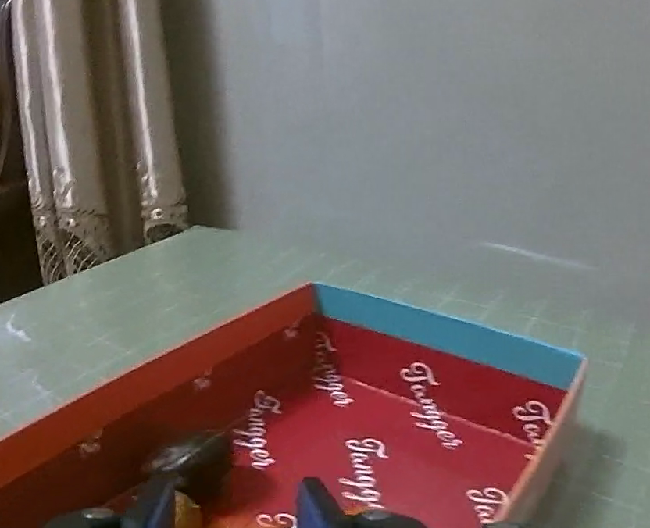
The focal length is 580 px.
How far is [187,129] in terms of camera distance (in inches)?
30.05

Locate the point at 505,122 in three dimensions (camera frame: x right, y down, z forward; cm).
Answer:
(16.7, -13.2, 50.6)

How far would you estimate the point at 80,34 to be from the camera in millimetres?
643

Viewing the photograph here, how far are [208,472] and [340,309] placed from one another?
0.451 feet

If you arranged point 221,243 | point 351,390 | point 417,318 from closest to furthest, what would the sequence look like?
point 417,318
point 351,390
point 221,243

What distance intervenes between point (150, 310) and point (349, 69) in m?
0.326

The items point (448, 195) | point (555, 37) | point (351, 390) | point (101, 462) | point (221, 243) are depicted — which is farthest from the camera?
point (221, 243)

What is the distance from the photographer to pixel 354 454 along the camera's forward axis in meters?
0.280

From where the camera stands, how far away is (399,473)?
26.6 centimetres

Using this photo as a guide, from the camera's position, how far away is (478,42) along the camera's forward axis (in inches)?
19.70

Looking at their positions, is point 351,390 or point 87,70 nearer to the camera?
point 351,390

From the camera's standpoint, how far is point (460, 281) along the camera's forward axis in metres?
0.521

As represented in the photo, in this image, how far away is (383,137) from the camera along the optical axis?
590 mm

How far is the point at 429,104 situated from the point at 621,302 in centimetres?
25.6

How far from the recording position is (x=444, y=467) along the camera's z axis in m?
0.270

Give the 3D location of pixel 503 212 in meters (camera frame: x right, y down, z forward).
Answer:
(0.169, -0.051, 0.531)

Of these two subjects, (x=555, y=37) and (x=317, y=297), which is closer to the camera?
(x=317, y=297)

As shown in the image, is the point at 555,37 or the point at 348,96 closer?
the point at 555,37

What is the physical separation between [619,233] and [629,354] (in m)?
0.131

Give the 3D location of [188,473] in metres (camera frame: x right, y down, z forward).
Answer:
(-0.056, 0.087, 0.226)

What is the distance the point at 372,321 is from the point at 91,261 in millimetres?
496

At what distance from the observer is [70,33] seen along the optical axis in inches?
24.98

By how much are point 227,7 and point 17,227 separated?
436mm
